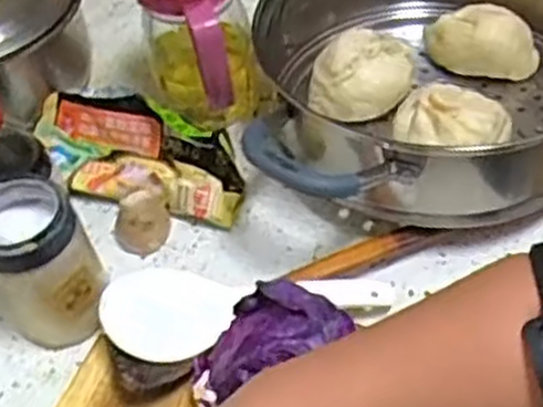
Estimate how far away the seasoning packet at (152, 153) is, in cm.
64.3
